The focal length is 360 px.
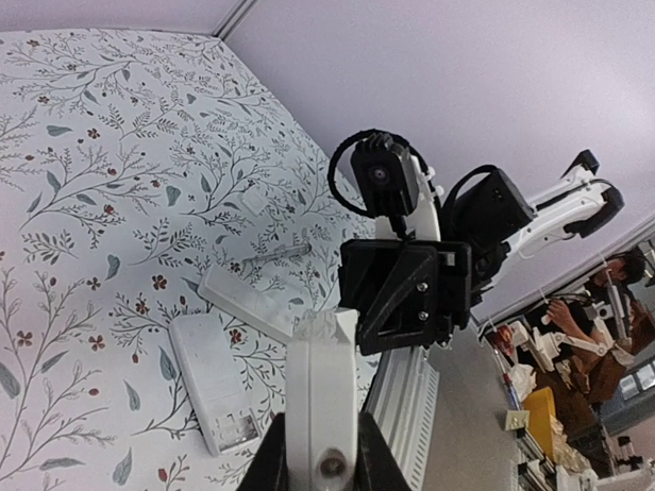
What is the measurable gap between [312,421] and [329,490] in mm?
16

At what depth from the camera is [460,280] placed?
0.24m

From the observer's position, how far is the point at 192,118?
506 mm

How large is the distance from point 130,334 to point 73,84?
0.33m

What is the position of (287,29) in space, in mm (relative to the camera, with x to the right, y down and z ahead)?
(-92, -506, 744)

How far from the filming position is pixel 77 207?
29.4cm

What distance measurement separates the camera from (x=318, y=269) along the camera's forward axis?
0.54m

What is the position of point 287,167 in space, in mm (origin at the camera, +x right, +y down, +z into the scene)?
(-71, -139, 634)

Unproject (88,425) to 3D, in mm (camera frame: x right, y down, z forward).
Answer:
(-177, 135, 207)

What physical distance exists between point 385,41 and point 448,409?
2.444 feet

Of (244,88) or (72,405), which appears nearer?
(72,405)

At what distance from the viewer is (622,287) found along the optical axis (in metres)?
0.69

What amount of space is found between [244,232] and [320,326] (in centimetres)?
39.2

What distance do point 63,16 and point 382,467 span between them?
655 millimetres

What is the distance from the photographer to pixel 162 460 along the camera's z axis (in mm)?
234

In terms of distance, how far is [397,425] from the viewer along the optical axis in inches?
18.13

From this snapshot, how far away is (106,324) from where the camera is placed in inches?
10.41

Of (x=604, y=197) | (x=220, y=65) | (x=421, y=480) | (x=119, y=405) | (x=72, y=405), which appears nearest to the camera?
(x=72, y=405)

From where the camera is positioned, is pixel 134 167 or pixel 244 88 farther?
pixel 244 88

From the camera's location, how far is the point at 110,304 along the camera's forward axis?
0.28m

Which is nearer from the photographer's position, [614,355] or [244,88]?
[244,88]

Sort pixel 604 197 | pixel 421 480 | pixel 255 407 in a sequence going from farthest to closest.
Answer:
pixel 421 480 > pixel 604 197 > pixel 255 407

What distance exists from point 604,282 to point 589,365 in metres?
3.76
